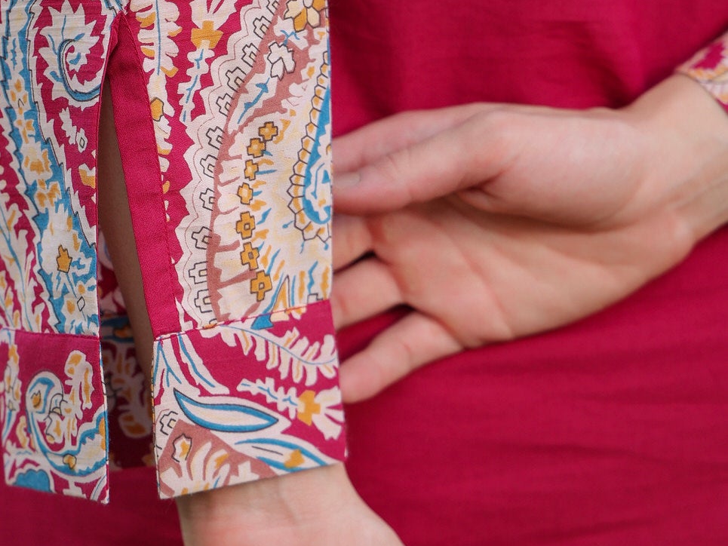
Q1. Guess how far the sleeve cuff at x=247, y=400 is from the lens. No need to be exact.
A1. 74 centimetres

